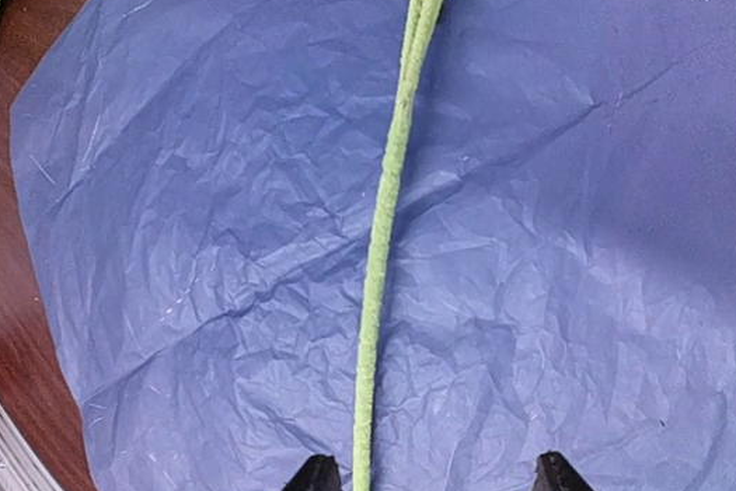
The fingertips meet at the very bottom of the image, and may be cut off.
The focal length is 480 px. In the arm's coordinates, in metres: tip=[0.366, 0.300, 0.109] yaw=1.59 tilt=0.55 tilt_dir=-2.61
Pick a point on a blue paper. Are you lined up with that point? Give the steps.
Blue paper: pixel (603, 240)
Going straight down, the gripper lands at: (502, 372)
Gap right in the picture: about 0.040 m
Gap up in the picture: about 0.050 m
Picture right, in the arm's axes = (cos(yaw), sin(yaw)) = (cos(1.59), sin(1.59)) = (-0.019, 1.000)
Picture up, in the arm's axes = (-sin(yaw), cos(yaw)) = (-1.000, -0.019)
Move = gap right * picture right + gap up * picture up = 0.040 * (-0.019, 1.000) + 0.050 * (-1.000, -0.019) = (-0.051, 0.039) m
Target = tip + move = (0.366, 0.300) + (-0.051, 0.039) = (0.315, 0.339) m
Distance to move = sqrt((-0.051)^2 + 0.039^2) = 0.064 m
Lined up (within 0.02 m)? 0.064 >= 0.02, so no
